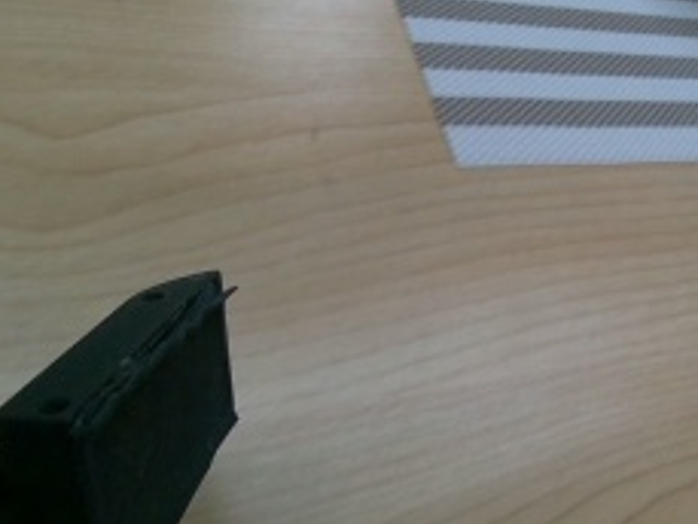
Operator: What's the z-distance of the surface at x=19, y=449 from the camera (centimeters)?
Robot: Estimated at 6.5 cm.
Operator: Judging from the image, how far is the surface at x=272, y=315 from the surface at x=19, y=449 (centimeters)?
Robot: Around 8.1 cm.
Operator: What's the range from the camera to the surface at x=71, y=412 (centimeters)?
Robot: Roughly 6.4 cm.
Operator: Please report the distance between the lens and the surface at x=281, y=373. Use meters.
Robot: The surface at x=281, y=373 sits about 0.138 m away.
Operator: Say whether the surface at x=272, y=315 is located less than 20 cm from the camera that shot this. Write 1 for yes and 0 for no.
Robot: 1
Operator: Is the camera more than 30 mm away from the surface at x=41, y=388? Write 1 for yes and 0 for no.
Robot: 1
